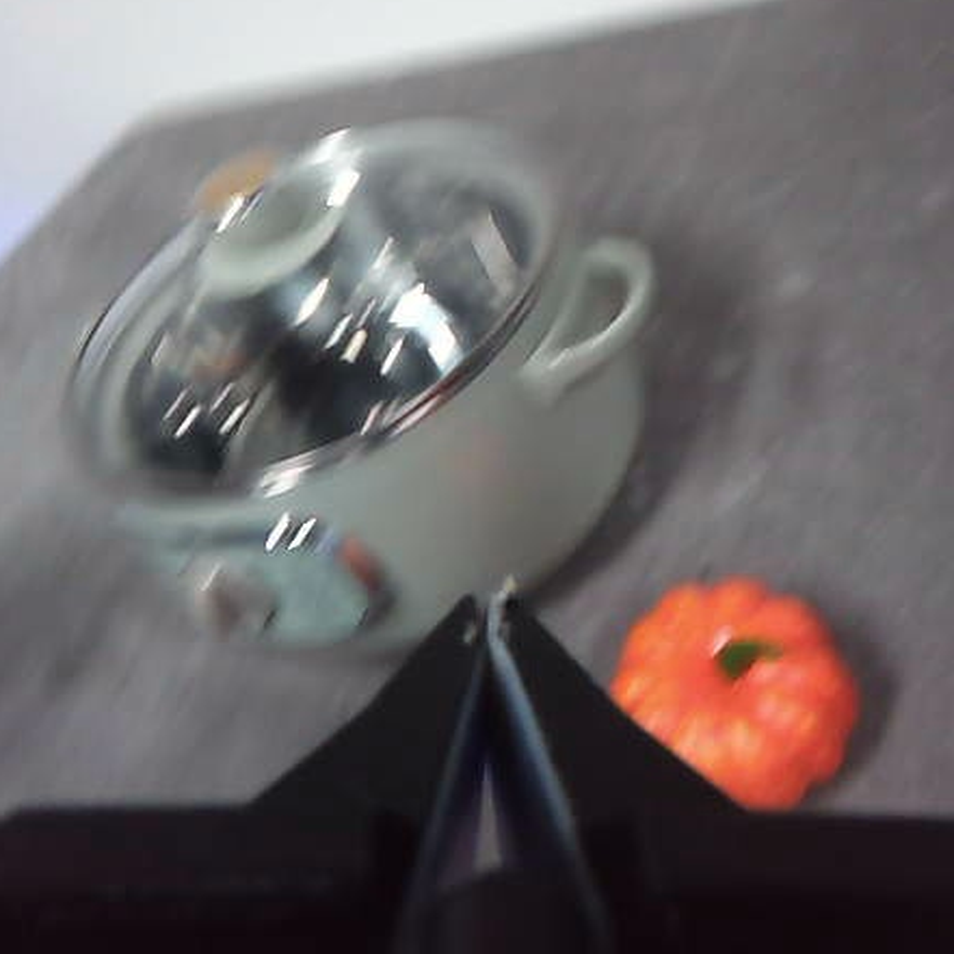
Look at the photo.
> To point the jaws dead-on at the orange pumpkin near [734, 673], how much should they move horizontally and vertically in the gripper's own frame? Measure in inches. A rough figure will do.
3 in right, then 5 in down
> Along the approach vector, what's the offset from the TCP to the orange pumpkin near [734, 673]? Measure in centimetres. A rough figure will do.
roughly 16 cm
